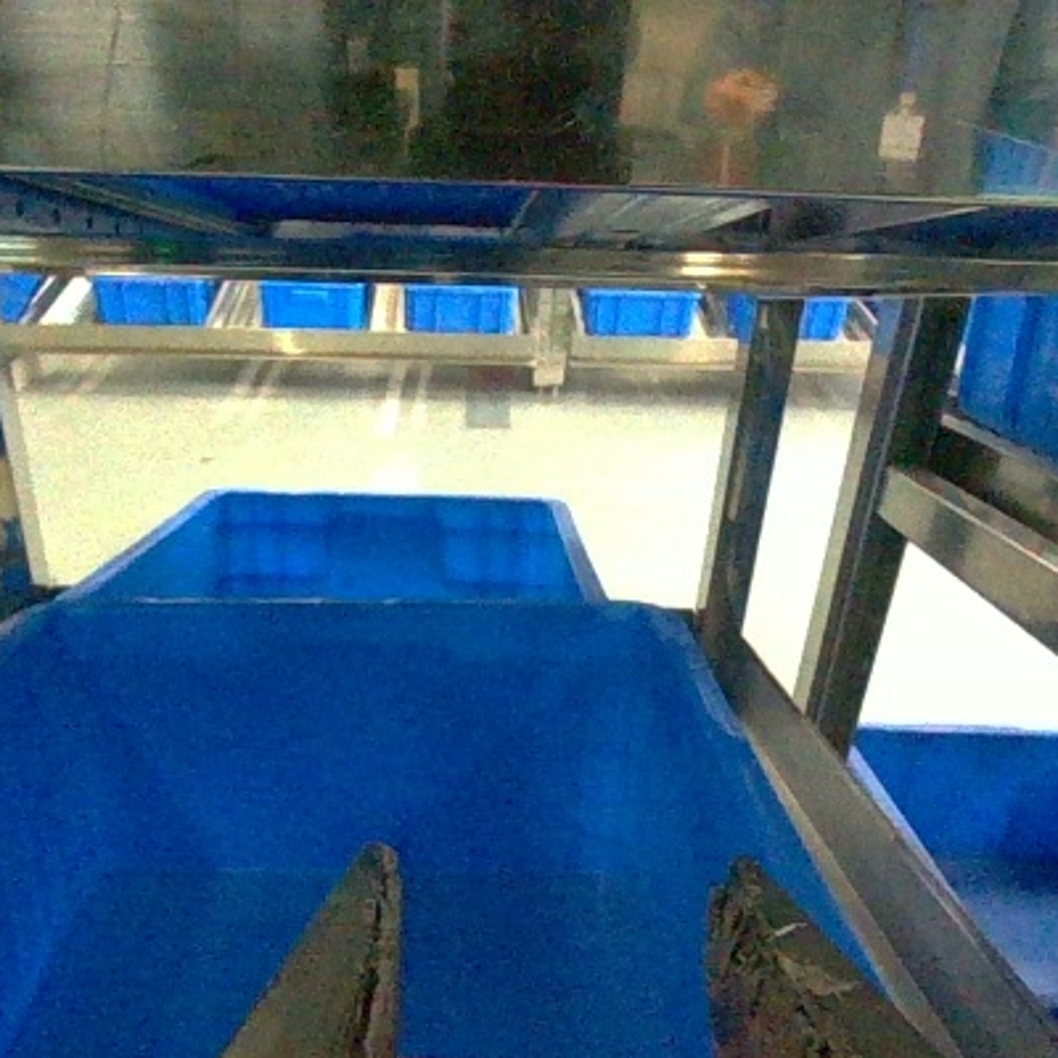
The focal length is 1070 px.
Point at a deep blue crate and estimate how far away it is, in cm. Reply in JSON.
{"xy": [236, 543], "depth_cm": 99.3}
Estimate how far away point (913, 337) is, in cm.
84.4
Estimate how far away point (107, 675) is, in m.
0.56
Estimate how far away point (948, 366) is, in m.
0.84
